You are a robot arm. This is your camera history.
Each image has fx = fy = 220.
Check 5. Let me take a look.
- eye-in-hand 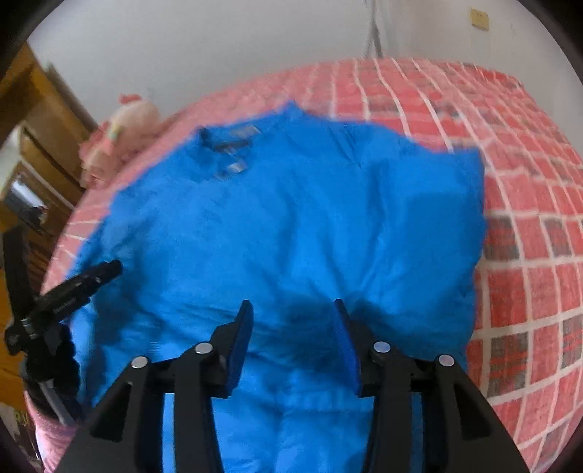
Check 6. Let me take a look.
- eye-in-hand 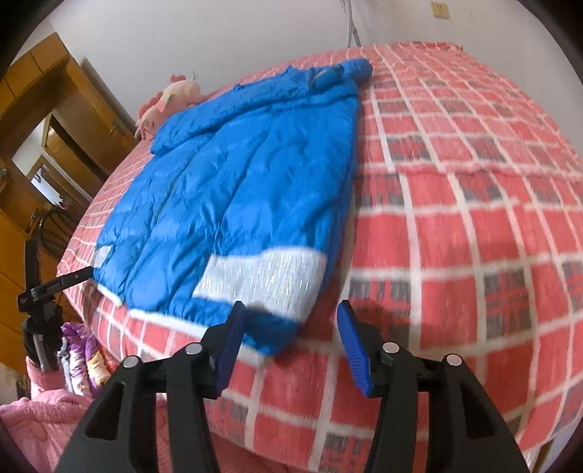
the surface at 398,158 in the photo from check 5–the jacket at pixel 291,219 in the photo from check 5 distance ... 4 inches
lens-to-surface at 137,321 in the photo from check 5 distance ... 7 inches
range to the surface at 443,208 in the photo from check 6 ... 6 inches
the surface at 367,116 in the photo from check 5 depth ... 9 inches
